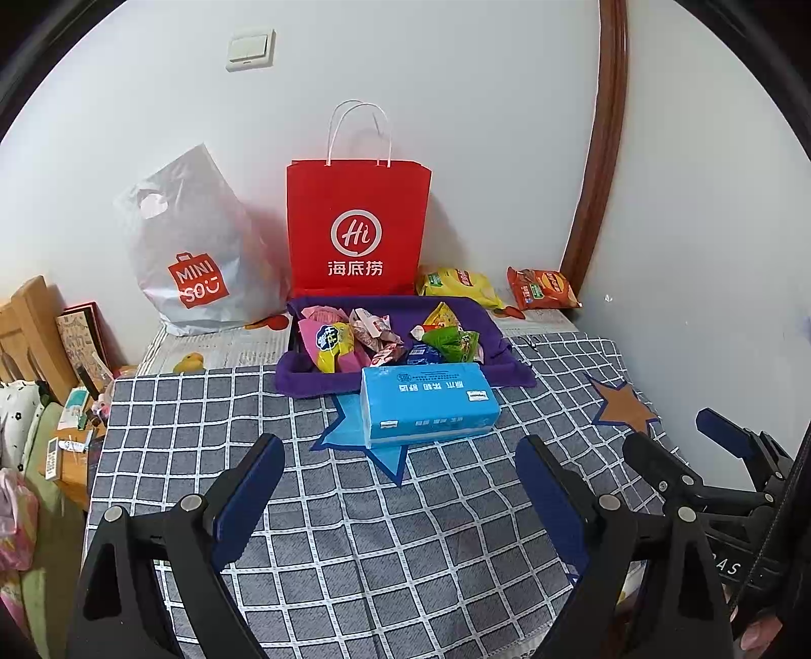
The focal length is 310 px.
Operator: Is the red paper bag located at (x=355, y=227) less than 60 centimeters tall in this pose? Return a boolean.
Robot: true
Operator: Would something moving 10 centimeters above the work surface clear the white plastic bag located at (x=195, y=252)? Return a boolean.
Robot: false
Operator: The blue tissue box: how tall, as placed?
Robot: roughly 5.8 centimeters
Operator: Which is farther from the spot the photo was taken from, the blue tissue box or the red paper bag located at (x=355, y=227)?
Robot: the red paper bag
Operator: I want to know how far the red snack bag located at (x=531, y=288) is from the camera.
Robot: roughly 67.5 centimeters
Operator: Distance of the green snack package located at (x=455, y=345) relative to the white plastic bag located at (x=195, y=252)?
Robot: roughly 41.7 centimeters
